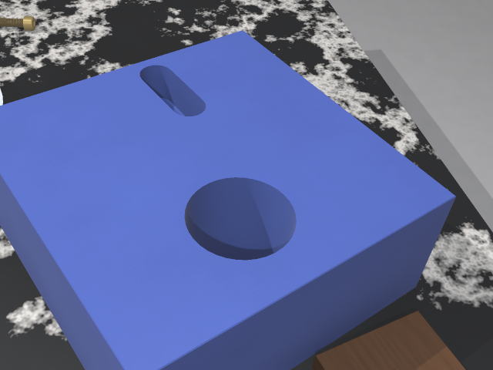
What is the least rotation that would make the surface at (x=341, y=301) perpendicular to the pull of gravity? 90 degrees.
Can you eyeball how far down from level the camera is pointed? 44 degrees.
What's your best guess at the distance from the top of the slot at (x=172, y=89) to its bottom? 2.5 cm.
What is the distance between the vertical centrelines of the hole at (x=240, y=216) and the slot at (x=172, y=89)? 10.9 cm.
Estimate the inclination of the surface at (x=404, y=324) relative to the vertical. 90 degrees.
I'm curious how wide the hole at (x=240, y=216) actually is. 5.5 cm.
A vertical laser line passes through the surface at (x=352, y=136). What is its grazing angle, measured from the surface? 90 degrees.
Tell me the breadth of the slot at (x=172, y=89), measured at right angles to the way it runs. 2.0 cm.
